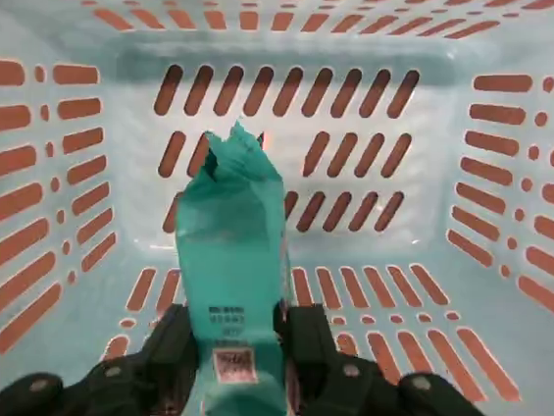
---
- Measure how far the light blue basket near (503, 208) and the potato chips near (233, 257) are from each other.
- 0.208 m
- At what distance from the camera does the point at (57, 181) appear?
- 0.206 m
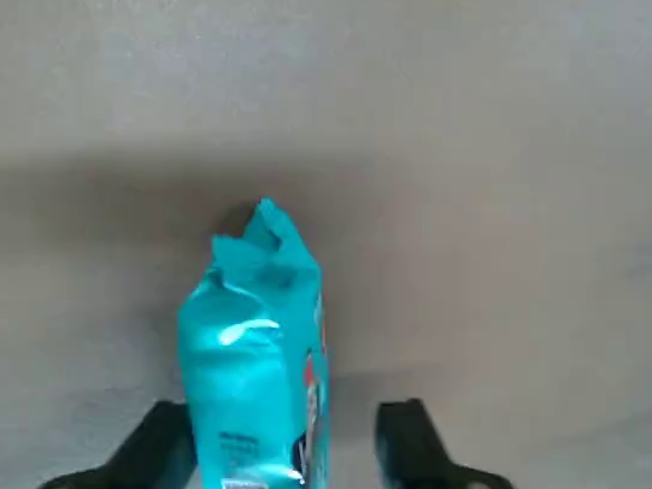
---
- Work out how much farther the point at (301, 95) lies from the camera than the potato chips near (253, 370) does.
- 0.034 m
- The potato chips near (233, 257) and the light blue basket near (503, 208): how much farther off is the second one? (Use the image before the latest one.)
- 0.135 m
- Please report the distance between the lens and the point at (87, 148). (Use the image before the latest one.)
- 0.238 m
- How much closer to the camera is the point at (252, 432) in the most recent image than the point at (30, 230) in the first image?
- 0.060 m
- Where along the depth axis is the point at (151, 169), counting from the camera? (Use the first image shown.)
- 0.289 m
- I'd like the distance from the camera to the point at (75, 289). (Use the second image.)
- 0.147 m
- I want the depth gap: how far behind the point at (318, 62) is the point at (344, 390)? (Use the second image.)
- 0.033 m
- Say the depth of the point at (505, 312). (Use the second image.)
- 0.198 m
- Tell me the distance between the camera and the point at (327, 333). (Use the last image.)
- 0.176 m
